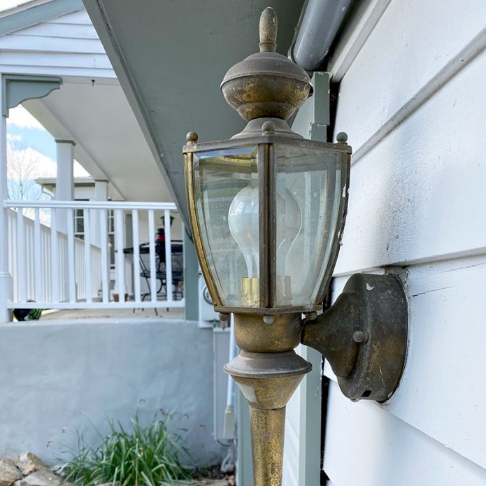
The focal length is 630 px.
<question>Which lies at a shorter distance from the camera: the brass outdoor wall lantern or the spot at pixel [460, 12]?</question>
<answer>spot at pixel [460, 12]</answer>
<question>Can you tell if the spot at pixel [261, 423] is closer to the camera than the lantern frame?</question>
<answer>no</answer>
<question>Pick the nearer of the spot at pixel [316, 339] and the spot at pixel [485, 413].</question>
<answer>spot at pixel [485, 413]</answer>
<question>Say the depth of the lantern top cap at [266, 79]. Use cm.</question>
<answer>54.8</answer>
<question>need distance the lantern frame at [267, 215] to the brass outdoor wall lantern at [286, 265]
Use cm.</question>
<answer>5.7</answer>
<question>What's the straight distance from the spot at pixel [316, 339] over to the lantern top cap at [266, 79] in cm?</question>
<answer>23.3</answer>
